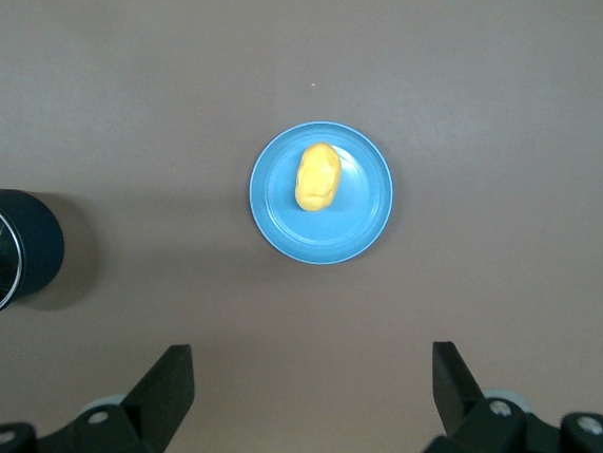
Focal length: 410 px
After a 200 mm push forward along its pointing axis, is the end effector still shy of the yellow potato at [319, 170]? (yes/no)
Yes.
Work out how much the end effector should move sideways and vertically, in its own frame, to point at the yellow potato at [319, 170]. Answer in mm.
Left by 11 mm / up by 57 mm.
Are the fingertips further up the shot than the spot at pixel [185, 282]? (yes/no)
No.
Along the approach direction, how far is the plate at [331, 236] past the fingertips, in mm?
422 mm.
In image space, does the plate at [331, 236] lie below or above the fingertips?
Above.
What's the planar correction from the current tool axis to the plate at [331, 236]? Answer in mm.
Right by 3 mm / down by 39 mm.
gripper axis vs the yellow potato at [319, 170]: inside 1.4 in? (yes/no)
No.
